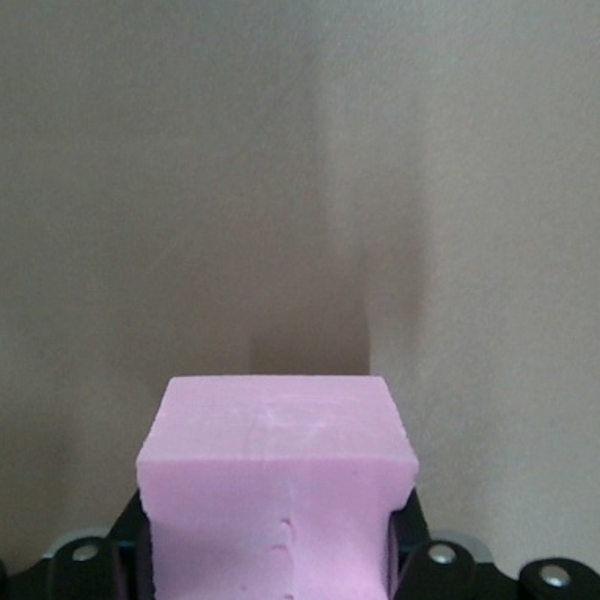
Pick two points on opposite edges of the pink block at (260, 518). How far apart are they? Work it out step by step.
Real size: about 5.0 cm
Edges: (150, 518), (387, 518)
Size in pixels = 387 - 150 = 237 px
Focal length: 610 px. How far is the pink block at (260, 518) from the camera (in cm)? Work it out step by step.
Depth = focal length * real size / size in pixels = 610 * 5.0 / 237 = 12.9 cm
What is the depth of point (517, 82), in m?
0.188
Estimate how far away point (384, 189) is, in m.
0.192
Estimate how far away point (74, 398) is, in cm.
20.1
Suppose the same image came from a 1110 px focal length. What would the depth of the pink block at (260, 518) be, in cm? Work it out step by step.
Depth = focal length * real size / size in pixels = 1110 * 5.0 / 237 = 23.4 cm
